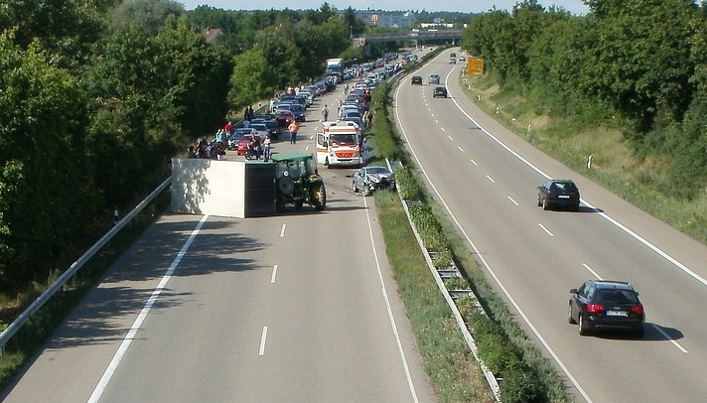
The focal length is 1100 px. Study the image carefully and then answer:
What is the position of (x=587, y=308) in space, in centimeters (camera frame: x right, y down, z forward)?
(560, 256, 2665)

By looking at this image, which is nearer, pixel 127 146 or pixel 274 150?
pixel 127 146

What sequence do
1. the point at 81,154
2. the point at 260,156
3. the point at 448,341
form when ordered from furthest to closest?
the point at 260,156, the point at 81,154, the point at 448,341

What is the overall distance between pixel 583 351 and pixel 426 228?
34.8ft

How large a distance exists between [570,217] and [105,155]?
1869 cm

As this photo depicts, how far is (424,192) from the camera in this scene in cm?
5006

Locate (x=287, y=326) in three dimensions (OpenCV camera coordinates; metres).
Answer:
(-1.54, 2.90, 25.61)

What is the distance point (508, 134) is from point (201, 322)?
55414 millimetres

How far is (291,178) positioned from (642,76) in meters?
23.1

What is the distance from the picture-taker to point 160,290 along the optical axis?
29.9m

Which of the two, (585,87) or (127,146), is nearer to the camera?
(127,146)

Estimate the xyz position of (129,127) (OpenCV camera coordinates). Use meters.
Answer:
(-9.24, -3.05, 45.24)

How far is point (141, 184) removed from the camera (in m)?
46.4

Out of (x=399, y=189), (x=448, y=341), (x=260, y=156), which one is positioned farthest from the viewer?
(x=260, y=156)

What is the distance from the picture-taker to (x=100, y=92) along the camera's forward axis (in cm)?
5072

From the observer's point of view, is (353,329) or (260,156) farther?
(260,156)

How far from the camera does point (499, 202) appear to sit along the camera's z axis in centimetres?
4871

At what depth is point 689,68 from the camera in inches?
2218

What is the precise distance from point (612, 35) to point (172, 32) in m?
28.6

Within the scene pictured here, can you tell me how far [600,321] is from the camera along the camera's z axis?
1042 inches

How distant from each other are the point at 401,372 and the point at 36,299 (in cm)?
1070

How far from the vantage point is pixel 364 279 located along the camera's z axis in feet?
103

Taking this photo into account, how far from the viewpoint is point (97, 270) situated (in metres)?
32.3
